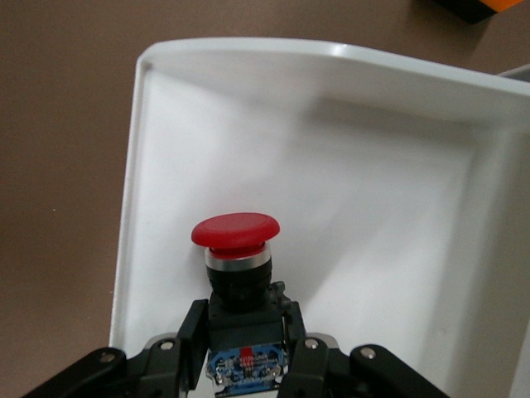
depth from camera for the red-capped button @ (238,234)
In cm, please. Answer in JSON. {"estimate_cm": 13.0}
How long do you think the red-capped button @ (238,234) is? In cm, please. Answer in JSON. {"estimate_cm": 3.7}
